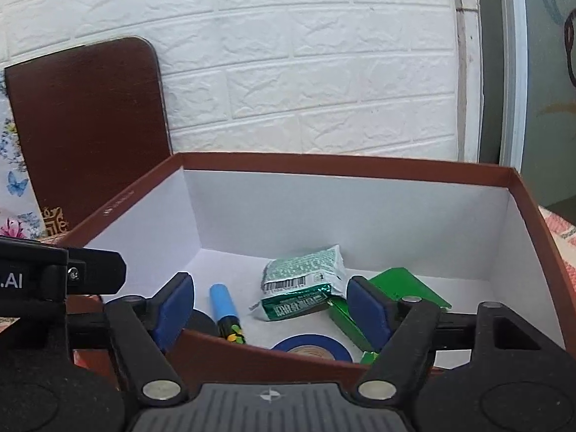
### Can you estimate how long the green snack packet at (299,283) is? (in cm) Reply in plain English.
Judging from the image, the green snack packet at (299,283) is about 6.3 centimetres long.

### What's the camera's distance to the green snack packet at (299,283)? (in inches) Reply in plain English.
The green snack packet at (299,283) appears at a camera distance of 10.0 inches.

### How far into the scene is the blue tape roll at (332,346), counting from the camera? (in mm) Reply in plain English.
The distance from the camera to the blue tape roll at (332,346) is 216 millimetres.

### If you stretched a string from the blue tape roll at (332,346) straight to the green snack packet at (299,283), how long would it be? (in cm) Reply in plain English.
As the crow flies, the blue tape roll at (332,346) to the green snack packet at (299,283) is 5.4 centimetres.

